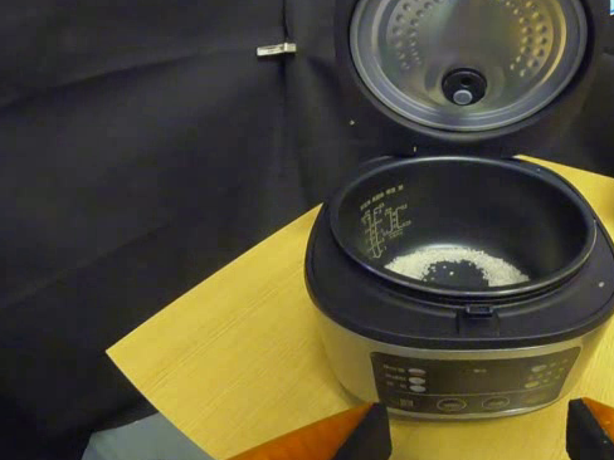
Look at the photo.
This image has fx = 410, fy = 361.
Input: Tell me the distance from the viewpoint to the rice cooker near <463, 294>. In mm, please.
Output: 214
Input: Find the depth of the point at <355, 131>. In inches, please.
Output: 37.1
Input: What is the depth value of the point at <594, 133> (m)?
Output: 0.591
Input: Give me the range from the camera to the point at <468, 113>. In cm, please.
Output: 33.3
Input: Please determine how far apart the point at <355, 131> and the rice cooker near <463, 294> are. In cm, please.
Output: 79.2
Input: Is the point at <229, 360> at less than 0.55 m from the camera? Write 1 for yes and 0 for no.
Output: 1
